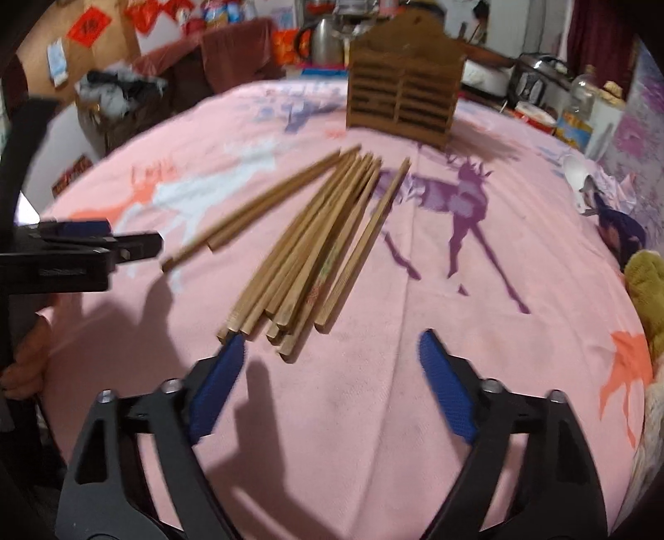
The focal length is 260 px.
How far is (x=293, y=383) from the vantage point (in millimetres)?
116

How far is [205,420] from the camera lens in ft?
0.211

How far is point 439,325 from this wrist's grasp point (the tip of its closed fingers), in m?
0.061

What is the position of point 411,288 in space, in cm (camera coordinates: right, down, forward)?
(4.9, 1.4, 15.3)

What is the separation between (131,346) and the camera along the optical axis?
0.117m

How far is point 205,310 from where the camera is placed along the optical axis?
139 mm

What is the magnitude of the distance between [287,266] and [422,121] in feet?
0.867

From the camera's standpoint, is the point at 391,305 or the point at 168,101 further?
the point at 168,101

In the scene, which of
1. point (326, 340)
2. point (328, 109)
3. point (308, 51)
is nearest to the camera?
point (326, 340)

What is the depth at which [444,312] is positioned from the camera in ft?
0.465

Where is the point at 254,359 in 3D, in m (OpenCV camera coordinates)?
(-0.041, 0.049, 0.123)

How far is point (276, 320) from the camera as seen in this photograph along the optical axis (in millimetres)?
134

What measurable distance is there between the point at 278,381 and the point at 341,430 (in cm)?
4.0

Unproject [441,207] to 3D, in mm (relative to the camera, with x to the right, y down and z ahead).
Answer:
(95, -51, 206)

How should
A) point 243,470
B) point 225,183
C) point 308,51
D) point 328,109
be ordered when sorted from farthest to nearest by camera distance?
point 308,51, point 328,109, point 225,183, point 243,470

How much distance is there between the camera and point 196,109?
44.1 centimetres

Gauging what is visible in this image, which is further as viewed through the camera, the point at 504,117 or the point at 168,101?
the point at 168,101

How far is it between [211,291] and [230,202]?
0.092 metres

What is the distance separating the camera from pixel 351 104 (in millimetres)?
297

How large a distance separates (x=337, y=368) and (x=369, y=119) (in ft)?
1.019

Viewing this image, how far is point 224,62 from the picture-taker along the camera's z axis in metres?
1.210

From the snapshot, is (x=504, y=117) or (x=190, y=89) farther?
(x=190, y=89)

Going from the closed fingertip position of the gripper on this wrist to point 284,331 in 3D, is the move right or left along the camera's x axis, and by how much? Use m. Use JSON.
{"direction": "left", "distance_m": 0.028}

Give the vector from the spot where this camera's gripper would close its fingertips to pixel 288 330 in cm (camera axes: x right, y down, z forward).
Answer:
(-2.5, -0.1, 0.5)

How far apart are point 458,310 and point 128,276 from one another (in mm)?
236

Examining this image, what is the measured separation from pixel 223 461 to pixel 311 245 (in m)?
0.141

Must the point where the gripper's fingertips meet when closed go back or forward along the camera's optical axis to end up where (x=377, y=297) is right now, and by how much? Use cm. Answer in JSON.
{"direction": "forward", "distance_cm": 2.0}
